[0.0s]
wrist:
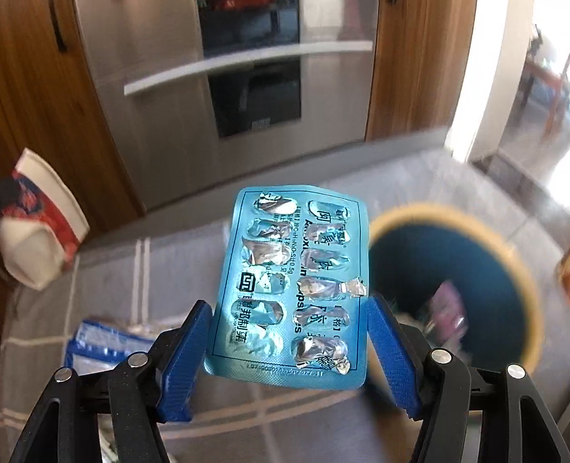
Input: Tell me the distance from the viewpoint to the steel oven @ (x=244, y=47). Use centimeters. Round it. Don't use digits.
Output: Forty-three centimetres.
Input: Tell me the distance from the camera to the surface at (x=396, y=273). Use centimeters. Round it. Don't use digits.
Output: Forty centimetres.
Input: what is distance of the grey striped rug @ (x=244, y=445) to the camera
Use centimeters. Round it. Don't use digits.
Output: Twenty centimetres.
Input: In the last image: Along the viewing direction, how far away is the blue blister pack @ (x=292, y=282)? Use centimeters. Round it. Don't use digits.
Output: Twelve centimetres.
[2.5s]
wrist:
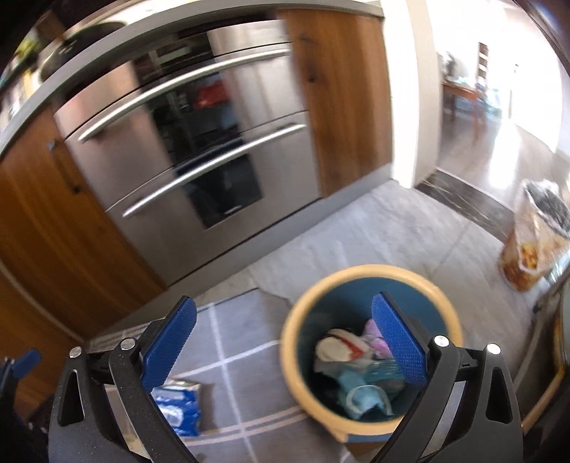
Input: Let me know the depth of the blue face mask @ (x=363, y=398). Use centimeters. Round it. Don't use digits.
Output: Twenty-one centimetres.
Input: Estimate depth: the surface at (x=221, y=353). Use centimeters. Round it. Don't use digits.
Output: Thirty-one centimetres.
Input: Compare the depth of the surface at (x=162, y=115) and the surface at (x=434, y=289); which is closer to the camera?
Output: The surface at (x=434, y=289).
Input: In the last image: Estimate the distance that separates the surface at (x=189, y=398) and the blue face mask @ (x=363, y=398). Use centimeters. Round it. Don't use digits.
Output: Twenty-five centimetres.
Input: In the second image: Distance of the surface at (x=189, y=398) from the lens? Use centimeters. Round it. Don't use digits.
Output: Twenty-four centimetres.
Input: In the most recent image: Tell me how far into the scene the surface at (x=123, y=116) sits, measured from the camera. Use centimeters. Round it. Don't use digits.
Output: Thirty-two centimetres.
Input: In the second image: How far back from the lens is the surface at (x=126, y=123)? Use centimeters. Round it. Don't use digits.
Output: Thirty-three centimetres.
